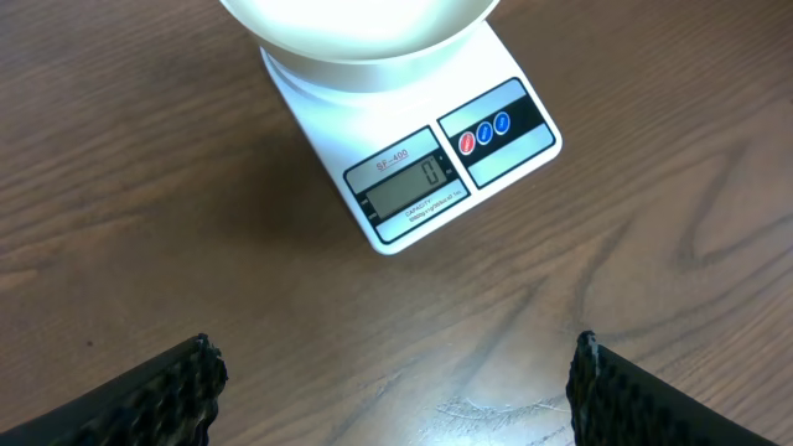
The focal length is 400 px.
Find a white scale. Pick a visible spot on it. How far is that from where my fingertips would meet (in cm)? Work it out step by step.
Where the fingertips would meet: pixel (396, 365), depth ≈ 9.5 cm
White scale: pixel (425, 144), depth ≈ 26.7 cm
Ahead = object depth - fingertip depth = 26.7 - 9.5 = 17.2 cm
Right of the fingertips ≈ 1.8 cm
Down from the fingertips ≈ -8.6 cm
Total distance = sqrt(ahead^2 + right^2 + down^2) = sqrt(17.2^2 + 1.8^2 + (-8.6)^2) = 19.3 cm
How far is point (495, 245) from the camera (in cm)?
27.5
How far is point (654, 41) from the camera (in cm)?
31.2
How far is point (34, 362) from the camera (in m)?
0.249
